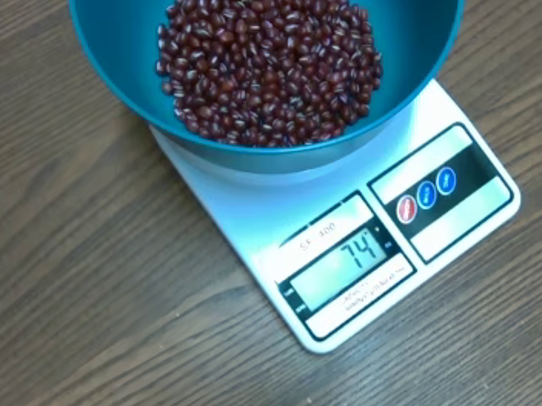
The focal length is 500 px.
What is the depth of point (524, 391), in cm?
27.8
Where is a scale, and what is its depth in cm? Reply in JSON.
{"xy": [348, 229], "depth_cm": 27.3}
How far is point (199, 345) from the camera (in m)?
0.28
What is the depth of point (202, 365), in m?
0.28
